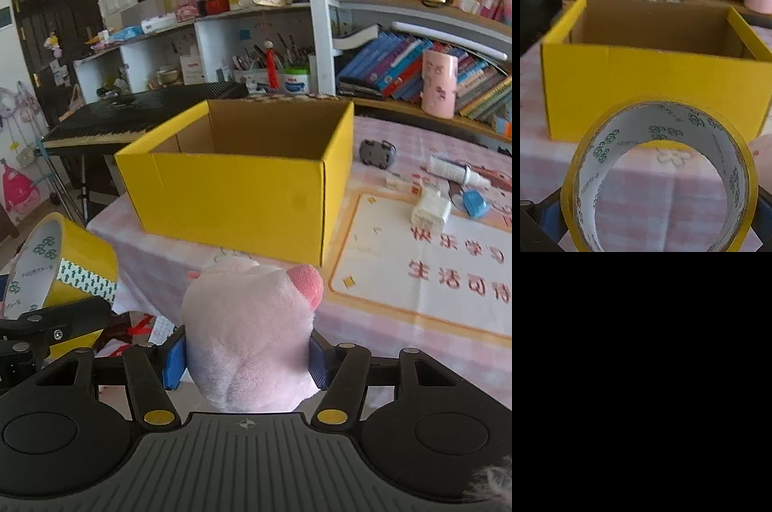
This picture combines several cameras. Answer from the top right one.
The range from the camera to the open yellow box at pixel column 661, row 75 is 28.2 cm.
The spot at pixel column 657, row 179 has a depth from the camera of 31.5 cm.
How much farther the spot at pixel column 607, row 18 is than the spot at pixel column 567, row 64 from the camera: 17.4 cm.
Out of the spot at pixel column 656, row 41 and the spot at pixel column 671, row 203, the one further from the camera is the spot at pixel column 656, row 41.
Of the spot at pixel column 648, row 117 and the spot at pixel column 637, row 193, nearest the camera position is the spot at pixel column 648, row 117.
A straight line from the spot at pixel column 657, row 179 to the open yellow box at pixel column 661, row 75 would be 10.7 cm long.
